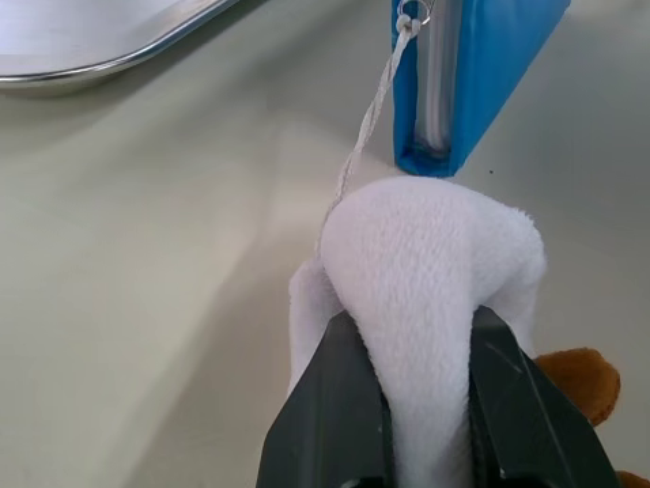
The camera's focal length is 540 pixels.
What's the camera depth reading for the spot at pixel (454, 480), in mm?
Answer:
roughly 61 millimeters
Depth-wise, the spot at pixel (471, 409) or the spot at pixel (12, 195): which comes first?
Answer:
the spot at pixel (471, 409)
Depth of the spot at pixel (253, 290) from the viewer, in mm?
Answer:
roughly 116 millimeters
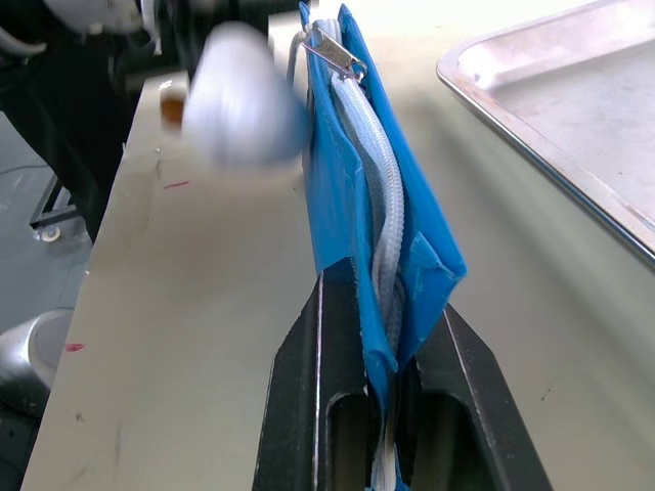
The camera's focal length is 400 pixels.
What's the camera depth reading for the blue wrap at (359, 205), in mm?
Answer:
roughly 81 millimeters
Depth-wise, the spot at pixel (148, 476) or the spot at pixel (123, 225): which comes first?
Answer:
the spot at pixel (148, 476)
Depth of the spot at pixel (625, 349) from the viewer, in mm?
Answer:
roughly 120 millimeters
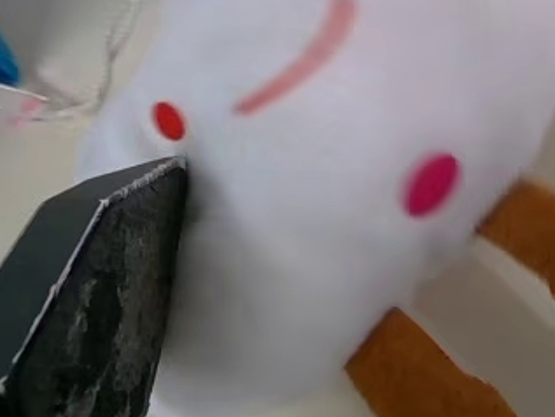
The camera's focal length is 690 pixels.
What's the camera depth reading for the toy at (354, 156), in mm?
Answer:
roughly 86 millimeters
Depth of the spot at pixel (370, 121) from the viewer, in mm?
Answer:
roughly 86 millimeters
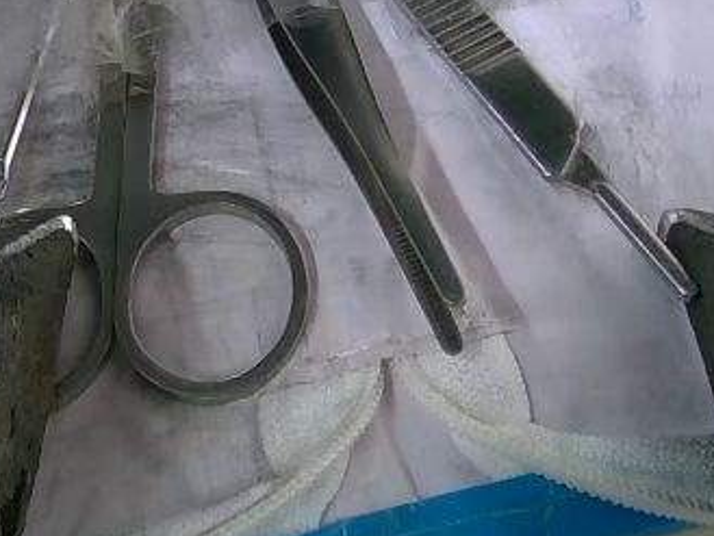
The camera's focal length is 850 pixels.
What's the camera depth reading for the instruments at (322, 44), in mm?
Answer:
roughly 112 millimeters
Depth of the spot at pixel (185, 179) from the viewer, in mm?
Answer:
roughly 107 millimeters
